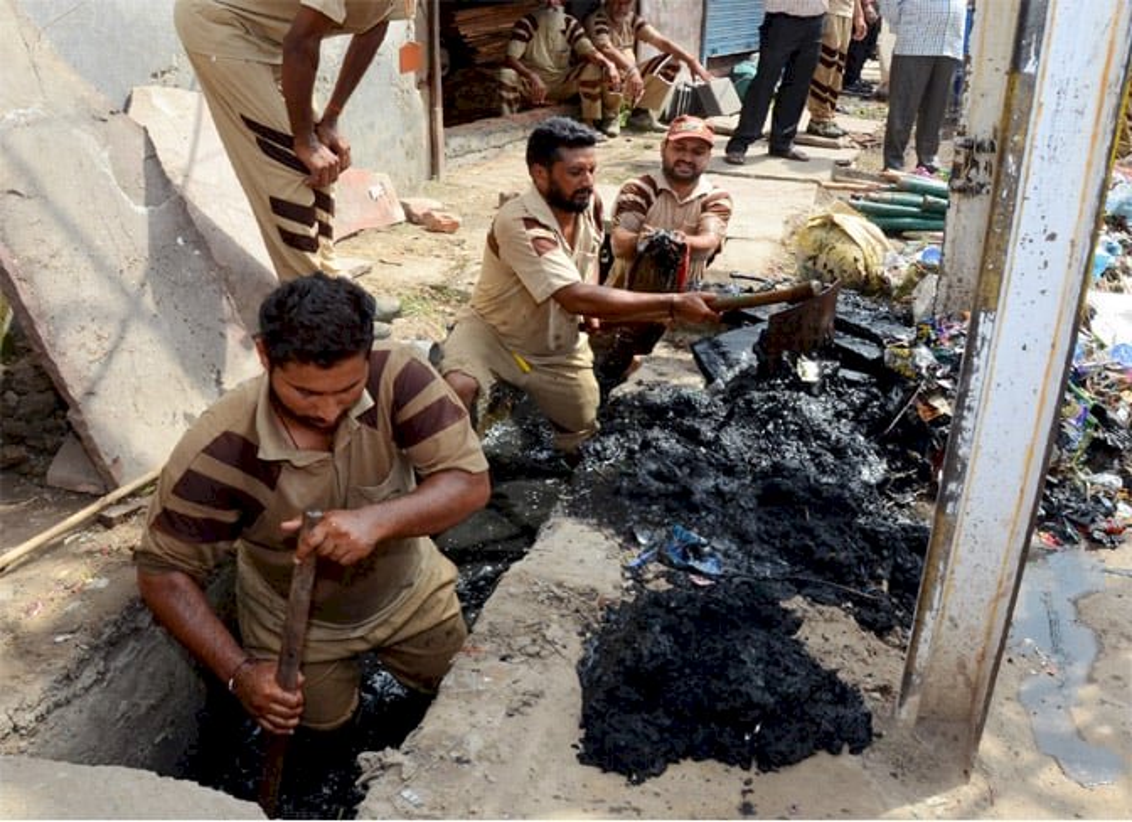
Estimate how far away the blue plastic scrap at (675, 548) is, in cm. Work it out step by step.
Opposite edges: (628, 563), (723, 572)
Real span ≈ 29.8 cm
Apparent span = √((723 - 628)² + (572 - 563)²) = 95 px
Focal length ≈ 1040 px
Distance from the camera = focal length × real span / apparent span = 1040 × 29.8 / 95 = 326.2 cm
